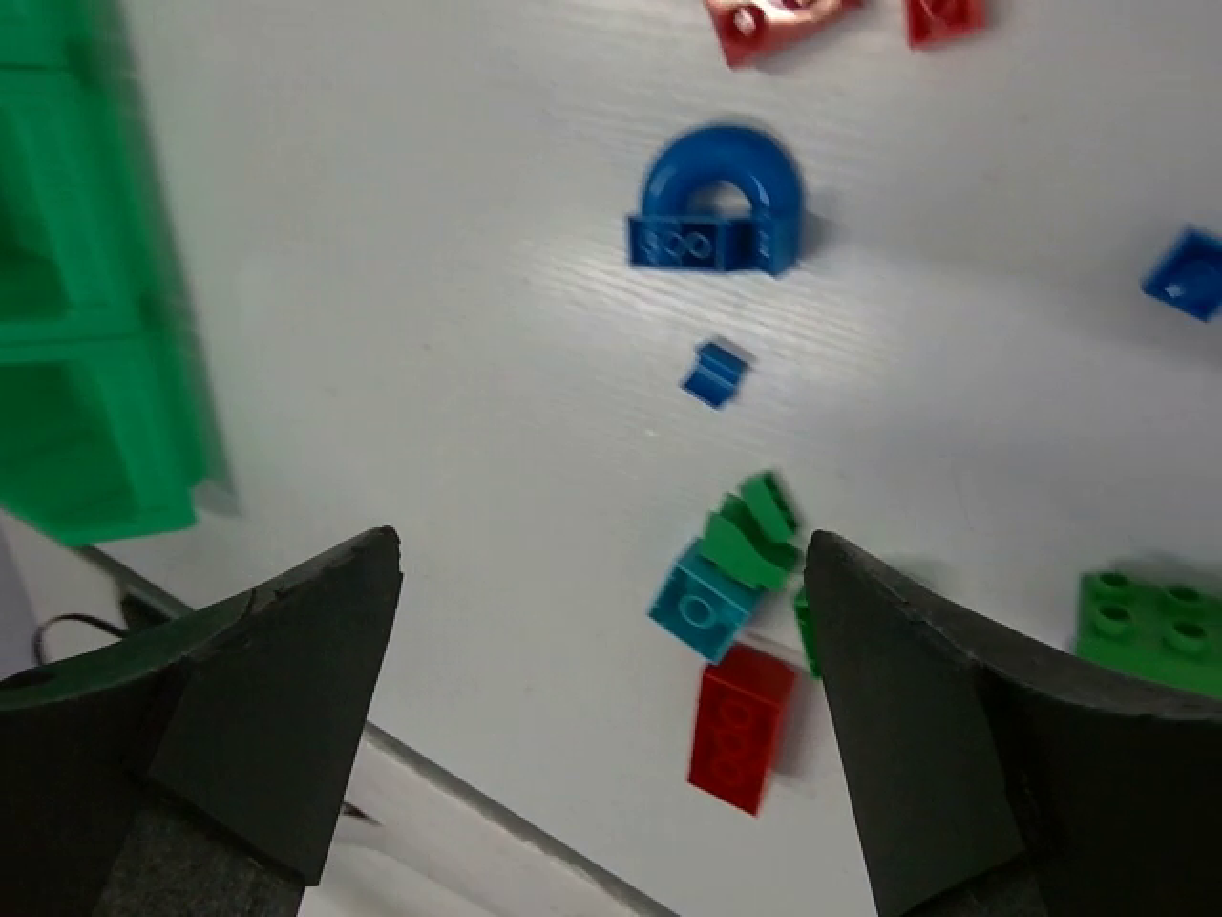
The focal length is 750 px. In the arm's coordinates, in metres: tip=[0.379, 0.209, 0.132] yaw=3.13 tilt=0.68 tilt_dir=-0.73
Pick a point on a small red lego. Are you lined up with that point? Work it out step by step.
Small red lego: at (745, 692)
Going straight down, the gripper lands at: (802, 379)
Error right in the image: about -0.003 m
Error up in the image: about -0.115 m
Image right, in the arm's axes = (cos(yaw), sin(yaw)) = (cos(3.13), sin(3.13)) = (-1.000, 0.012)
Image up, in the arm's axes = (-sin(yaw), cos(yaw)) = (-0.012, -1.000)
Move = error right * image right + error up * image up = -0.003 * (-1.000, 0.012) + (-0.115) * (-0.012, -1.000) = (0.004, 0.115) m
Target = tip + move = (0.379, 0.209) + (0.004, 0.115) = (0.383, 0.324) m
Distance to move = sqrt(0.004^2 + 0.115^2) = 0.115 m
Lined up (within 0.02 m)? 0.115 >= 0.02, so no
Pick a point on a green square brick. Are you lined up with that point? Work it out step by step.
Green square brick: at (1148, 631)
Going straight down, the gripper lands at: (802, 379)
Error right in the image: about 0.105 m
Error up in the image: about -0.044 m
Image right, in the arm's axes = (cos(yaw), sin(yaw)) = (cos(3.13), sin(3.13)) = (-1.000, 0.012)
Image up, in the arm's axes = (-sin(yaw), cos(yaw)) = (-0.012, -1.000)
Move = error right * image right + error up * image up = 0.105 * (-1.000, 0.012) + (-0.044) * (-0.012, -1.000) = (-0.104, 0.045) m
Target = tip + move = (0.379, 0.209) + (-0.104, 0.045) = (0.275, 0.254) m
Distance to move = sqrt((-0.104)^2 + 0.045^2) = 0.113 m
Lined up (within 0.02 m)? 0.113 >= 0.02, so no
